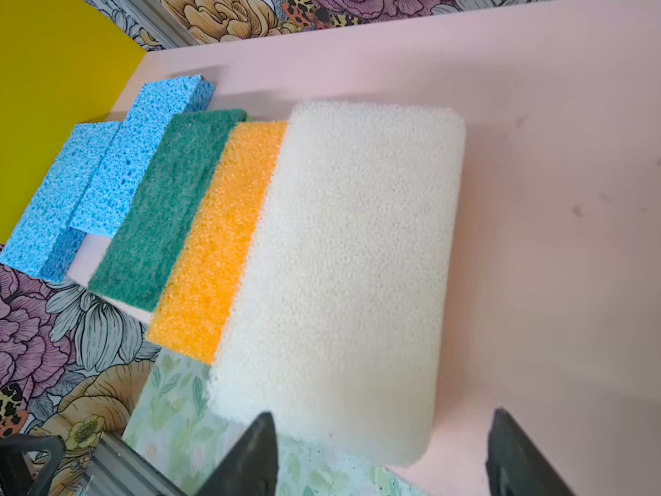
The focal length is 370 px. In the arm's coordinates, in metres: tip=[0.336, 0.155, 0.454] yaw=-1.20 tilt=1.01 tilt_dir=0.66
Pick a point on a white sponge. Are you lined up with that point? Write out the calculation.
White sponge: at (349, 270)
Where the gripper would land if lowered vertically: (408, 430)
Gap right in the image ≈ -0.015 m
Gap up in the image ≈ 0.046 m
Image right, in the arm's axes = (cos(yaw), sin(yaw)) = (cos(-1.20), sin(-1.20)) = (0.362, -0.932)
Image up, in the arm's axes = (-sin(yaw), cos(yaw)) = (0.932, 0.362)
Move = gap right × image right + gap up × image up = -0.015 × (0.362, -0.932) + 0.046 × (0.932, 0.362) = (0.037, 0.031) m
Target = tip + move = (0.336, 0.155) + (0.037, 0.031) = (0.373, 0.186) m
Distance to move = √(0.037² + 0.031²) = 0.048 m
Lined up (within 0.02 m)? 0.048 ≥ 0.02, so no
